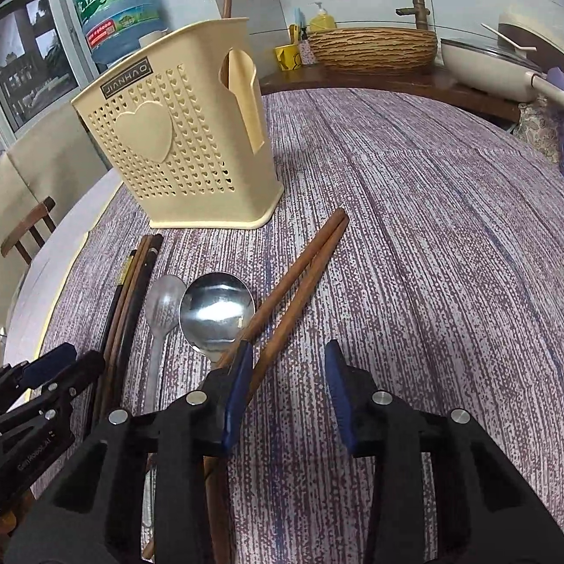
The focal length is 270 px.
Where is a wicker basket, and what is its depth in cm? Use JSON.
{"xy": [347, 54], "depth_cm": 47.4}
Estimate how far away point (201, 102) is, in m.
0.122
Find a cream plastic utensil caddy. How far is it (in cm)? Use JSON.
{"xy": [188, 143], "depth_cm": 15.2}
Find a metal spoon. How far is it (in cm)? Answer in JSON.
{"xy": [217, 306], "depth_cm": 14.1}
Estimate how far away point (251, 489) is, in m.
0.096
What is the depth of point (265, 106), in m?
0.426
